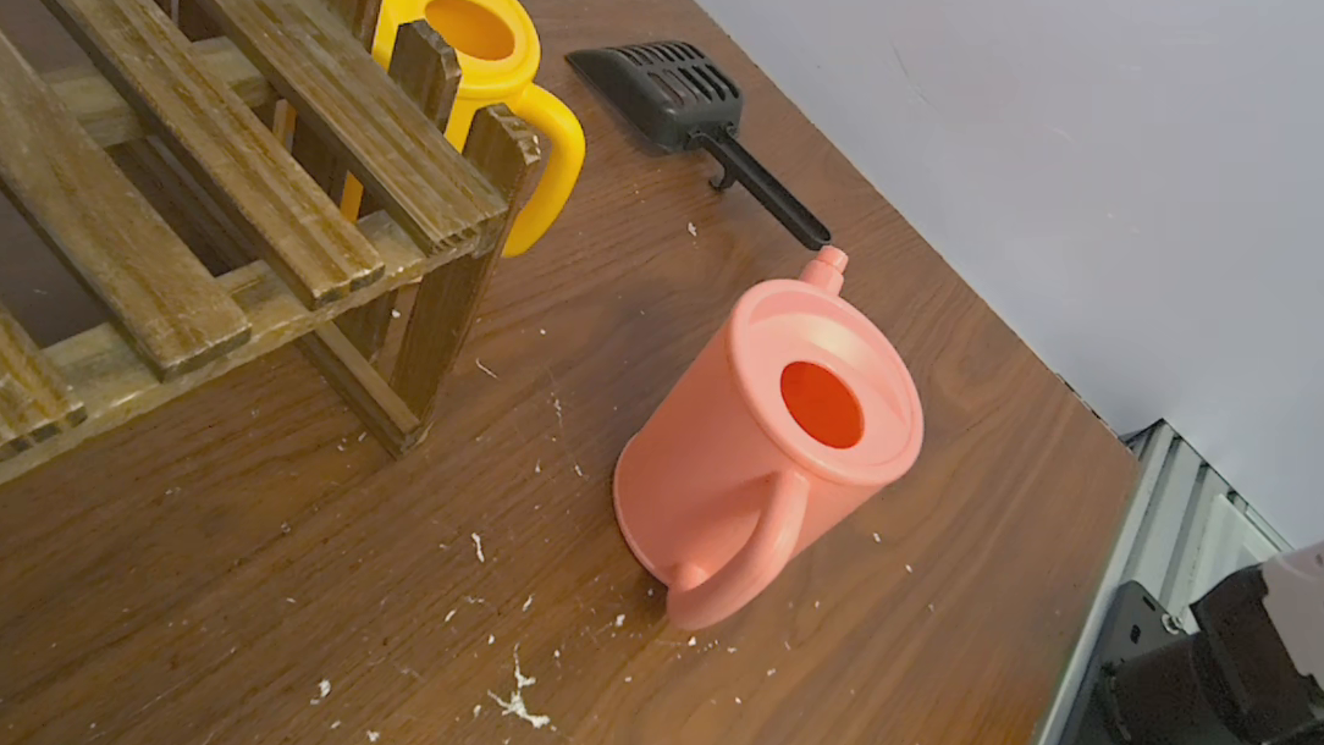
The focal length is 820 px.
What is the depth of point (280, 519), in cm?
35.0
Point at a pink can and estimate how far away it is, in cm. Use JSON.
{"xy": [783, 428], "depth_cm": 32.0}
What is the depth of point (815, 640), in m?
0.424
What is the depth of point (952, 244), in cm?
74.4
